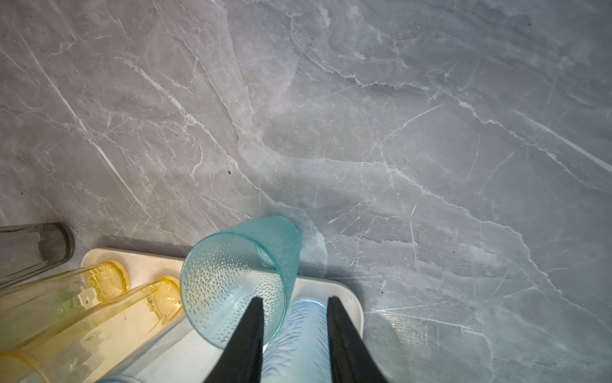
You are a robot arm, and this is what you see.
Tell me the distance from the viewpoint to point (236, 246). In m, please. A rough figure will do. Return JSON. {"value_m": 0.14}
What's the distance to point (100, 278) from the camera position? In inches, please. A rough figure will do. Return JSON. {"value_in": 11}
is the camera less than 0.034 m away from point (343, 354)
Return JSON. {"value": false}
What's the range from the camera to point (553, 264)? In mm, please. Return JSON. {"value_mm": 209}
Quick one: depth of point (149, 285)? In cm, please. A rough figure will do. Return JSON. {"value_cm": 26}
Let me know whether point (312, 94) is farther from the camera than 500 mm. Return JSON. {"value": false}
